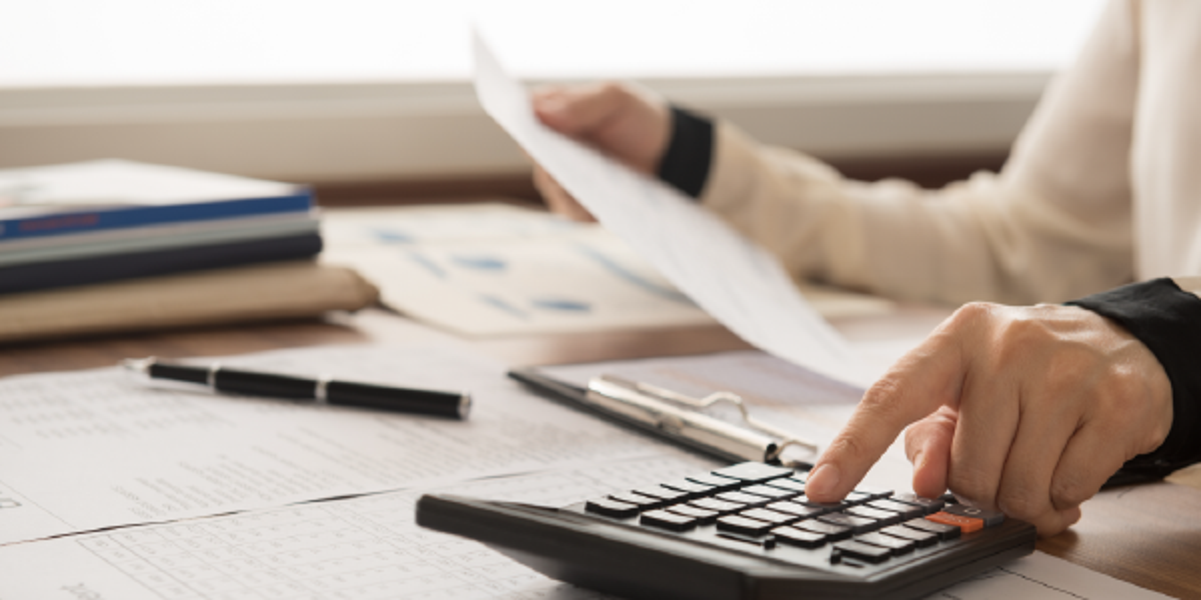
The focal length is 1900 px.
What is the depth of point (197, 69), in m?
1.293
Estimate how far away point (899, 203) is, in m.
1.124
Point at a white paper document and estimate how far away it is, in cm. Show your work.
Pixel: (675, 237)
Edges: (475, 77), (863, 385)
Size in pixels = √((863 - 475)² + (385 - 77)²) = 495 px
Physical size ≈ 22.3 cm
Depth = focal length · physical size / size in pixels = 1900 · 22.3 / 495 = 85.6 cm
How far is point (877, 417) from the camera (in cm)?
64.1
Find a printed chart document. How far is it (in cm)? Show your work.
Pixel: (519, 273)
Edges: (327, 245), (887, 313)
Size in pixels = √((887 - 327)² + (313 - 245)²) = 564 px
Physical size ≈ 30.4 cm
Depth = focal length · physical size / size in pixels = 1900 · 30.4 / 564 = 102.4 cm
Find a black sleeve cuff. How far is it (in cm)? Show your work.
Pixel: (687, 153)
Edges: (685, 193), (691, 113)
Size in pixels = √((691 - 685)² + (193 - 113)²) = 80 px
Physical size ≈ 4.5 cm
Depth = focal length · physical size / size in pixels = 1900 · 4.5 / 80 = 106.9 cm
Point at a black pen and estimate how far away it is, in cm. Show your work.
Pixel: (307, 389)
Edges: (123, 361), (467, 409)
Size in pixels = √((467 - 123)² + (409 - 361)²) = 347 px
Physical size ≈ 13.9 cm
Depth = focal length · physical size / size in pixels = 1900 · 13.9 / 347 = 76.1 cm
